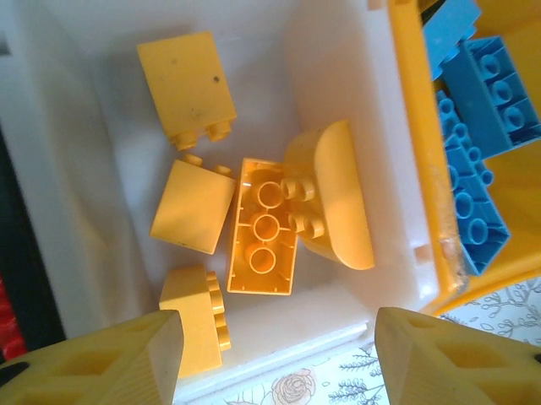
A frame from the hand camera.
How far back from the lens is the black bin at (19,245)?
8.8 cm
Depth to the point at (105,348), please.
7.1 cm
Please determine how far apart the black bin at (19,245) and the white bin at (330,67) are.
12.4 cm
Where along the depth axis is the orange-yellow bin at (428,152), counting from the camera?
11.4 cm
camera to the white bin at (330,67) distance pls
13.5 cm
Judging from the image, how far is the point at (36,130) from the orange-yellow bin at (428,152)?
12.0 cm
Length of the straight line joining the point at (199,169) and the point at (261,95)?
5.5 cm
